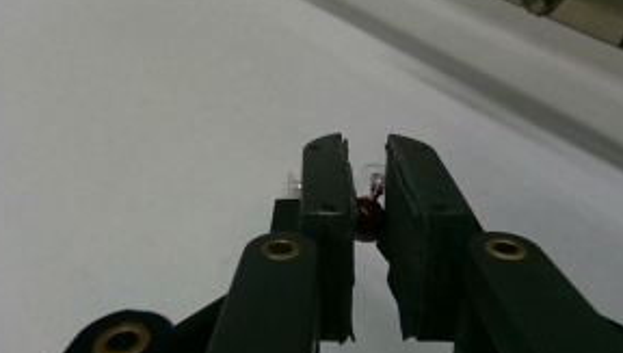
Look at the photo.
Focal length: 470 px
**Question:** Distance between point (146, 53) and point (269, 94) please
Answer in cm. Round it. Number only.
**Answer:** 6

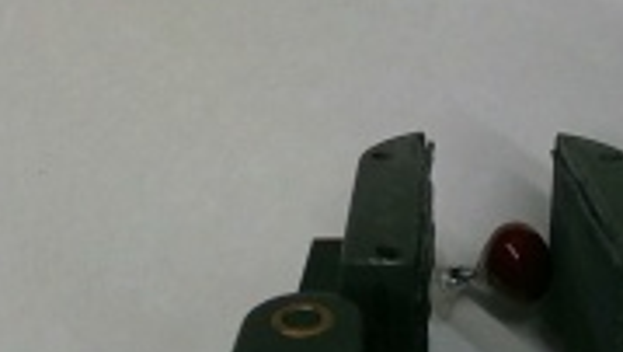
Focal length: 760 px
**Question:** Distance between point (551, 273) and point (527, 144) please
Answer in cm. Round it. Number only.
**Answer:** 3

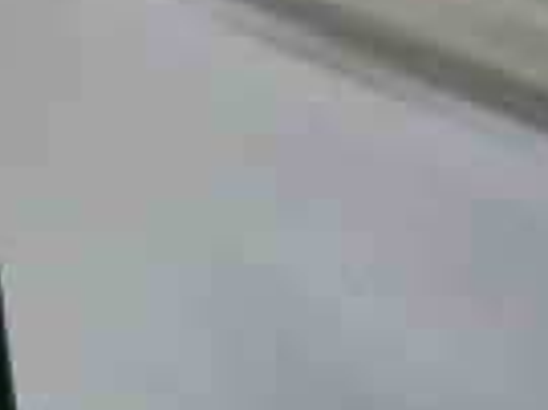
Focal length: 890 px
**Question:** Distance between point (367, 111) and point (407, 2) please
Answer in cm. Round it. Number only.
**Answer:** 3

